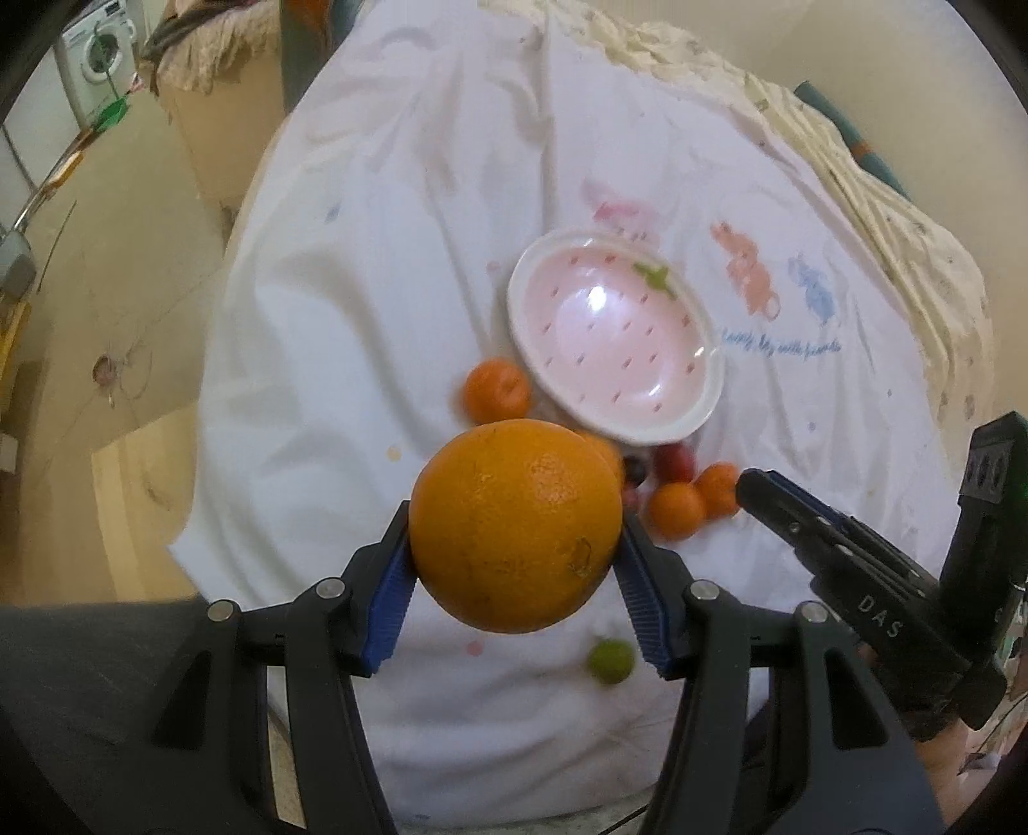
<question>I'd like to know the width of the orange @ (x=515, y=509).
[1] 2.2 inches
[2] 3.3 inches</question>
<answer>1</answer>
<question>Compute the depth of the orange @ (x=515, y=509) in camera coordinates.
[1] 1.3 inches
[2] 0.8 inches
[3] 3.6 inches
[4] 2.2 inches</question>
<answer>3</answer>
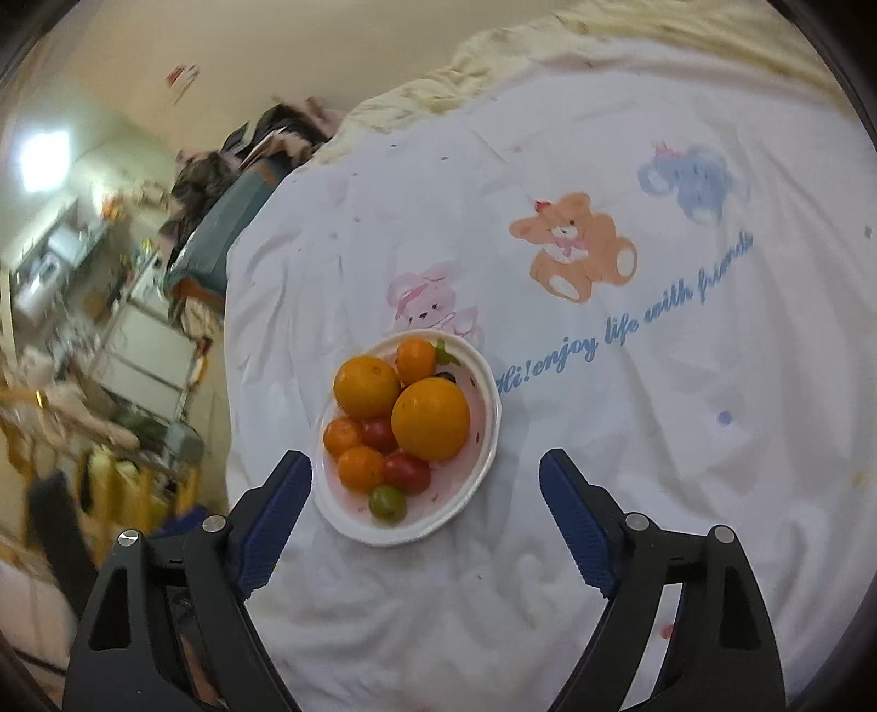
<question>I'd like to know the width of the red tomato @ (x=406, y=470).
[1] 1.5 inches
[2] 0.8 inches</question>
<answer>1</answer>
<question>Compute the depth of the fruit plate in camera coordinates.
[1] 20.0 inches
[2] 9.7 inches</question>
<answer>2</answer>
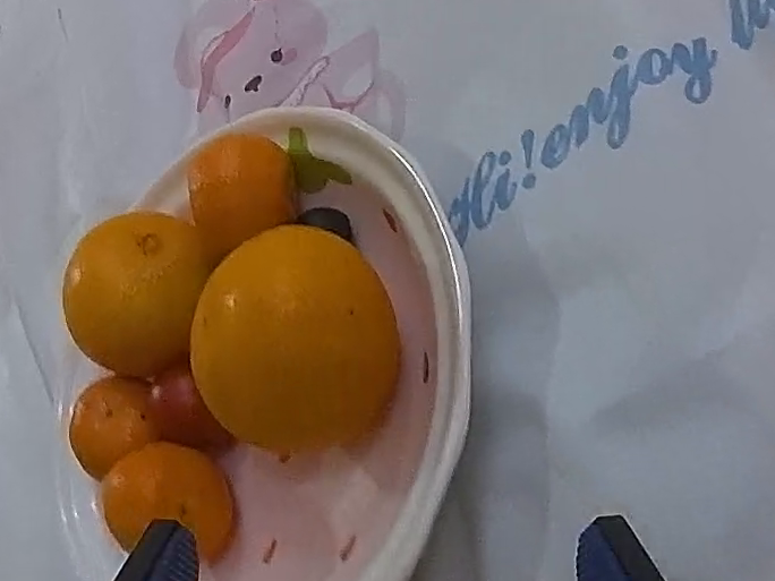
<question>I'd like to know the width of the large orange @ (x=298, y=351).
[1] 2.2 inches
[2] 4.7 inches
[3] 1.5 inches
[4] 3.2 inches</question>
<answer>1</answer>
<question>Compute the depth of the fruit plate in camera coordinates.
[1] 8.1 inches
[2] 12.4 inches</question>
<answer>1</answer>
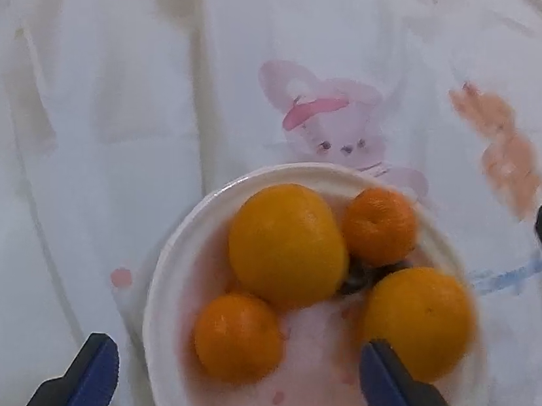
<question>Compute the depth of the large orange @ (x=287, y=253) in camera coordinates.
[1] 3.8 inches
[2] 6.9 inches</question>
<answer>2</answer>
